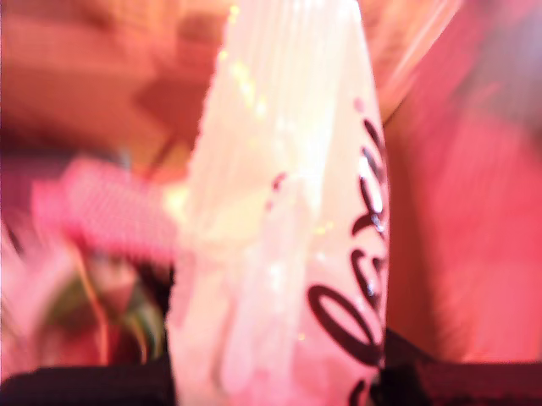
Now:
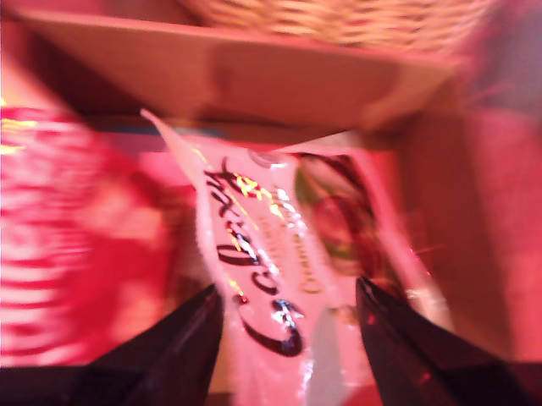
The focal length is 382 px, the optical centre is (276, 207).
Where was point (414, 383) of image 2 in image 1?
on the gripper
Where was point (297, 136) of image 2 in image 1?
hidden
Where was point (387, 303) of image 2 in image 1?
on the gripper
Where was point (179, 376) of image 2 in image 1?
on the gripper
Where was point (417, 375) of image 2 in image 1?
on the gripper
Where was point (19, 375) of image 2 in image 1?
on the gripper
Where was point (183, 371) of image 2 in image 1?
on the gripper
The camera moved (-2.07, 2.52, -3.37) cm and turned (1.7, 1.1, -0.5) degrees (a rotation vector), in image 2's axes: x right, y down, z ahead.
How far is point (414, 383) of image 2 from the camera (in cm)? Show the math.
Match in image 1: it moves with the camera, so can't triangulate
Estimated depth ≈ 8.8 cm
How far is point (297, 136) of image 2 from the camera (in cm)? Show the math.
Match in image 1: hidden, so can't triangulate
Estimated depth ≈ 23.2 cm
